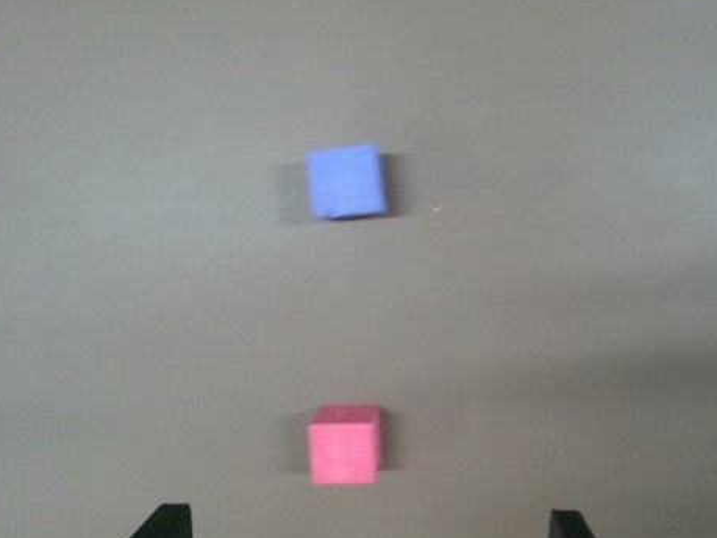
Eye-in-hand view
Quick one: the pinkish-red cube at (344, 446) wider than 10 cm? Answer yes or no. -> no
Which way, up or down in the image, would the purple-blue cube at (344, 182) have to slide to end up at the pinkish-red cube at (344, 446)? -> down
